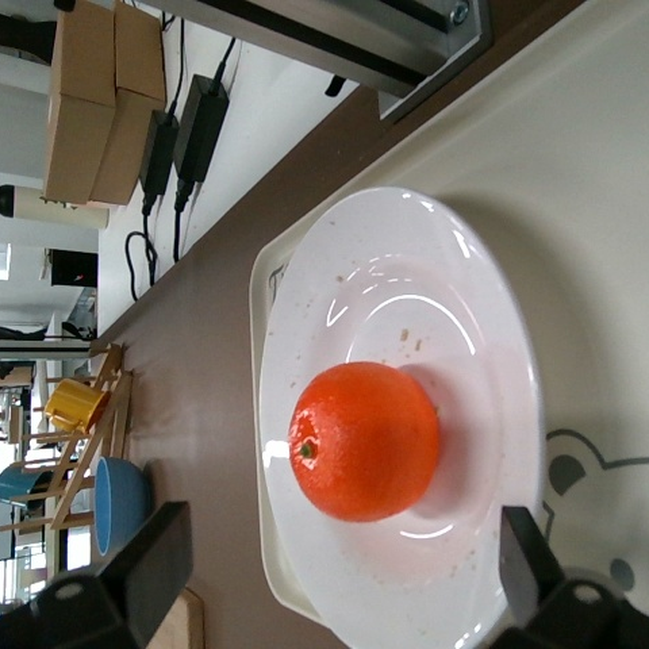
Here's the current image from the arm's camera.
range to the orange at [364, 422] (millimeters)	216
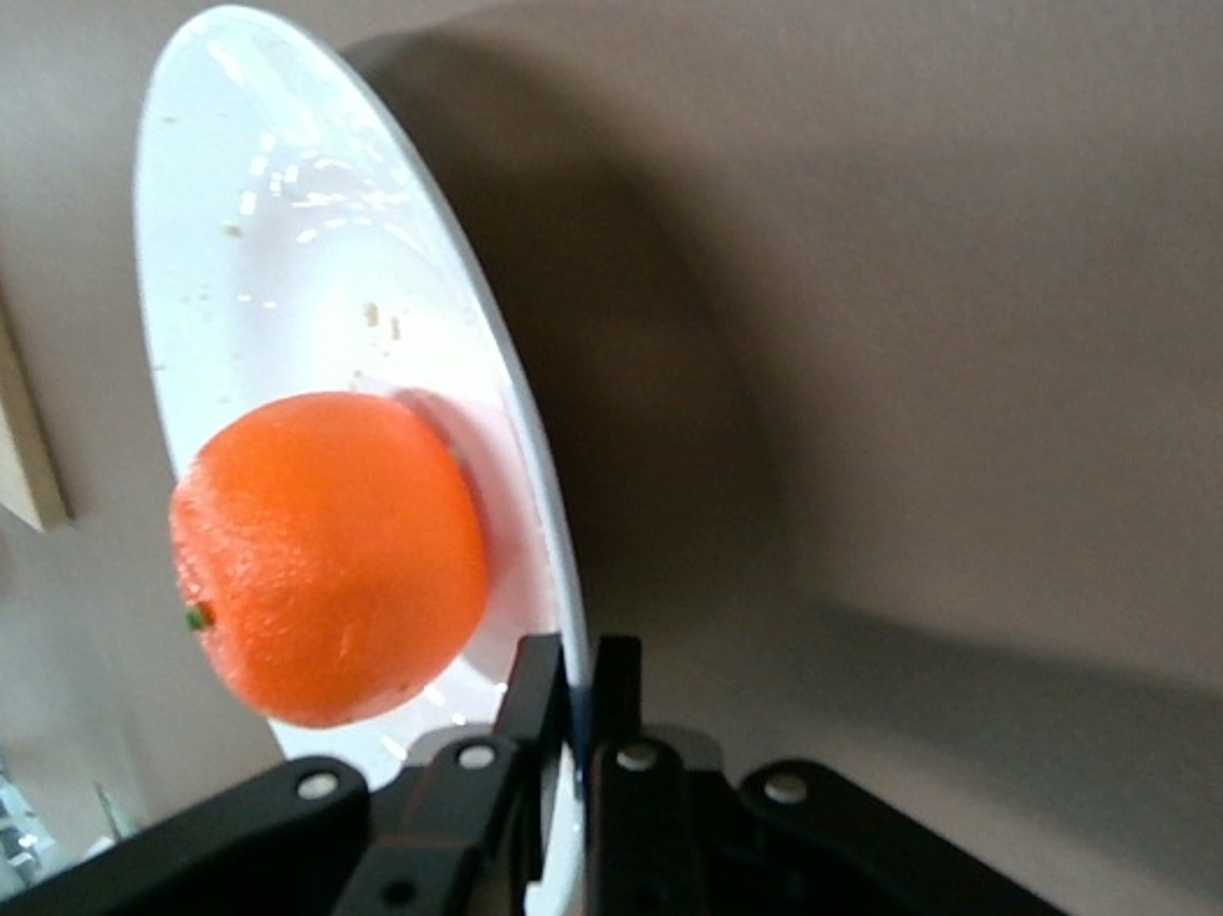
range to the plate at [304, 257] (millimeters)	225
